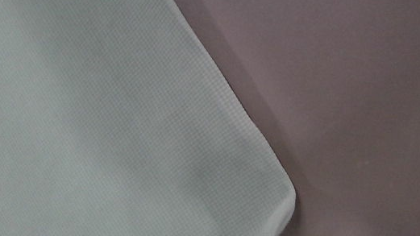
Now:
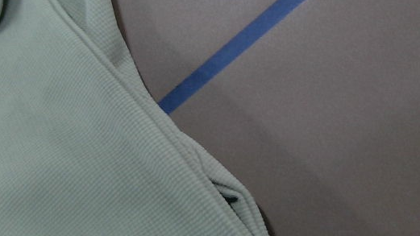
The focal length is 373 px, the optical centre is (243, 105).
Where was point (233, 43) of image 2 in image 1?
out of view
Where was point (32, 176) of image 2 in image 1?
out of view
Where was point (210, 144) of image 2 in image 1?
out of view
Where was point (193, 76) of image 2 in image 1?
out of view
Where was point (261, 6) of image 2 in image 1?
out of view
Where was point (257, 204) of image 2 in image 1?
out of view
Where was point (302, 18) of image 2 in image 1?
out of view
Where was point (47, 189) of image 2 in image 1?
out of view
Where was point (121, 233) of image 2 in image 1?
out of view
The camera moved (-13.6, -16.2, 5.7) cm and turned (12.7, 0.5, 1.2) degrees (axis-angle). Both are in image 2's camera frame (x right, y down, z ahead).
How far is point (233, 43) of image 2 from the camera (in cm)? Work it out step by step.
Same point in image 1: out of view, so can't triangulate
Depth ~ 20.5 cm
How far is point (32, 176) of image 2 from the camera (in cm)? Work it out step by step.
Same point in image 1: out of view, so can't triangulate
Depth ~ 21.0 cm
